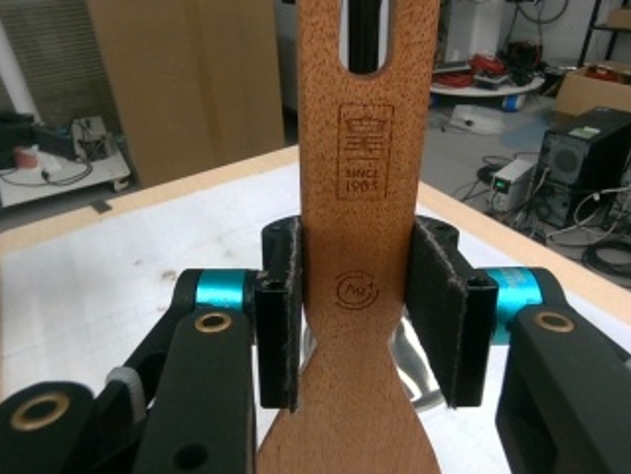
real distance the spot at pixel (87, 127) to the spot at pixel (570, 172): 2.28 metres
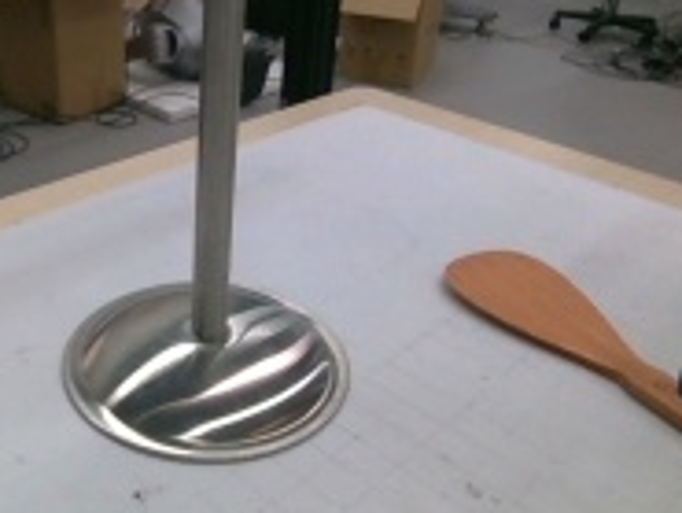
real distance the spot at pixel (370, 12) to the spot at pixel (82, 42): 1.01 metres
